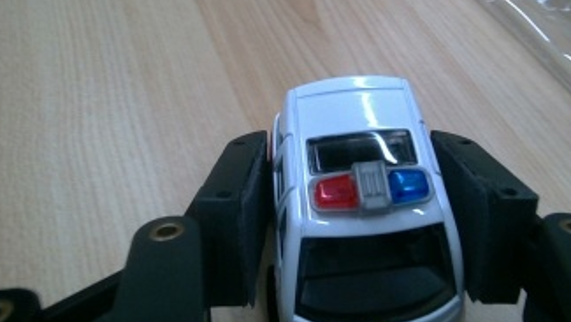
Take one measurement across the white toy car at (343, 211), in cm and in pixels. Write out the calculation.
Physical size ≈ 3.5 cm
Endpoints: (276, 213), (450, 209)
Size in the image = √((450 − 276)² + (213 − 209)²) = 174 px
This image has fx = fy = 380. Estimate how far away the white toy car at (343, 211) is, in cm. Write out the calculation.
Depth = focal length × physical size / size in the image = 380 × 3.5 / 174 = 7.6 cm
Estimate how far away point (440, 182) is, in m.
0.08
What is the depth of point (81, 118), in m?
0.13
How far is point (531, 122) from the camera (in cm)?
12.8
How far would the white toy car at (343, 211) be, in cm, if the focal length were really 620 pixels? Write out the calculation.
Depth = focal length × physical size / size in the image = 620 × 3.5 / 174 = 12.5 cm
